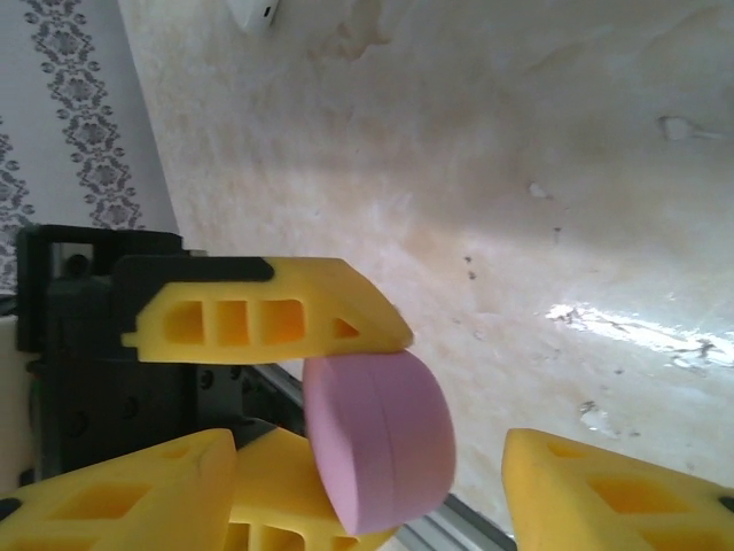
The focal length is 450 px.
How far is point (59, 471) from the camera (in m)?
0.11
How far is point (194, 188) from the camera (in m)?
0.55
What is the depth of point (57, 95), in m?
0.62
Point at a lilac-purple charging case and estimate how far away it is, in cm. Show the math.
Location: (379, 441)
Opposite edges: (371, 354), (391, 527)
Size in the image = sqrt((391 - 371)^2 + (527 - 354)^2) = 174 px
True size ≈ 3.6 cm
Distance from the camera = focal length * true size / size in the image = 450 * 3.6 / 174 = 9.3 cm
